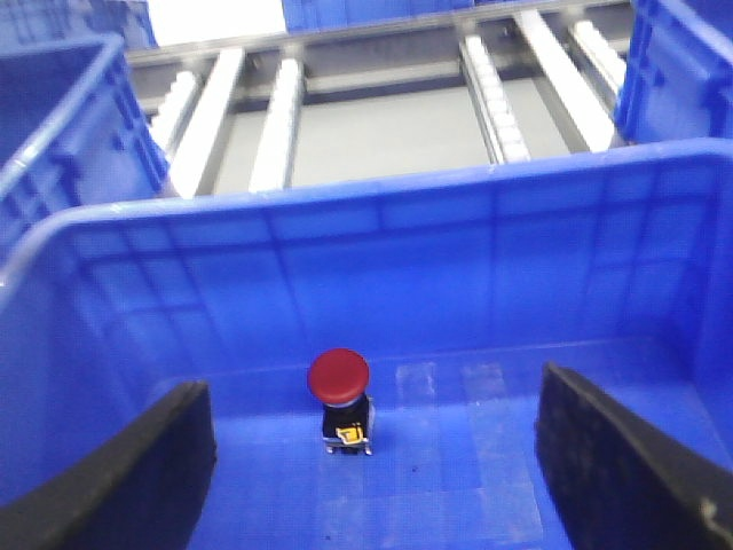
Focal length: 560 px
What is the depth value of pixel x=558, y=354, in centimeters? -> 42.7 cm.
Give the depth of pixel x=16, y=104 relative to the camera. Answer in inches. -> 25.5 in.
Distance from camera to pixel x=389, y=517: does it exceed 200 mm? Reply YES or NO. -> YES.
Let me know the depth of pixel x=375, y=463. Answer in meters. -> 0.387 m.
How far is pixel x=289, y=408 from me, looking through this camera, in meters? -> 0.424 m.
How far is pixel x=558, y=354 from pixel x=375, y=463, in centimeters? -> 15.9 cm.
